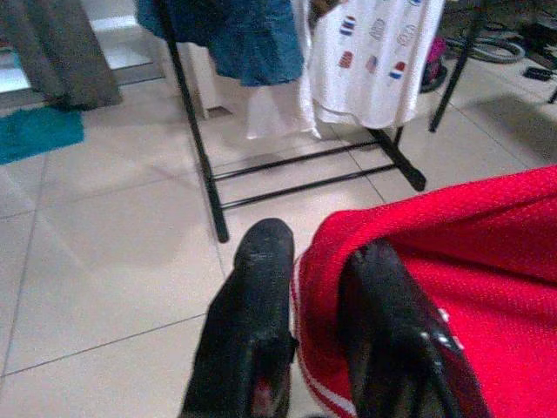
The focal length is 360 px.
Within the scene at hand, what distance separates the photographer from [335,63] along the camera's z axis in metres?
0.934

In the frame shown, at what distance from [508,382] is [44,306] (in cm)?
107.9

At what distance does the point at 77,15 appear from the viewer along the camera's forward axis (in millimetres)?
1154

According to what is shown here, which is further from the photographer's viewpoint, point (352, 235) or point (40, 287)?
point (40, 287)

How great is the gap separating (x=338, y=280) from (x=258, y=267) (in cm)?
1.7

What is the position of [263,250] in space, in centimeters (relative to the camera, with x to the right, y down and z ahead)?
(-0.4, 0.9, 7.2)

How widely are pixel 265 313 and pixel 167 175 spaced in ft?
3.944

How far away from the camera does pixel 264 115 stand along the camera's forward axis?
0.912 metres

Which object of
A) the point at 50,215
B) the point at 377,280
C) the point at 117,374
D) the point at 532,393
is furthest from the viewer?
the point at 50,215

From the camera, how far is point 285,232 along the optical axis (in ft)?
0.261

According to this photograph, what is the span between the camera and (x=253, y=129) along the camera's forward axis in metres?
0.942

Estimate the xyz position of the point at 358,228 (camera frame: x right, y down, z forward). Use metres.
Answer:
(0.017, 0.004, 0.076)

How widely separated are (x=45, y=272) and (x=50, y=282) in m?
0.040

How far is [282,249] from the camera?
7.3 centimetres

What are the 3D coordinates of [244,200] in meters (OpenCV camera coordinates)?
(-0.110, -0.025, 1.094)

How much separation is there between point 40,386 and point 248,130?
2.548 ft

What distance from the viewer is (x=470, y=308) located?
95 mm

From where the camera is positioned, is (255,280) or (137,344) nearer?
(255,280)

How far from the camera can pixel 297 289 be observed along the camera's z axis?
0.080 m

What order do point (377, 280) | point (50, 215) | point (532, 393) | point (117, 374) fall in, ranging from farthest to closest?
point (50, 215), point (117, 374), point (532, 393), point (377, 280)

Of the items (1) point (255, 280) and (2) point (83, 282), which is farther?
(2) point (83, 282)

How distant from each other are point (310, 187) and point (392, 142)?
328mm

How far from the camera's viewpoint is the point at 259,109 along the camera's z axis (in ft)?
2.949
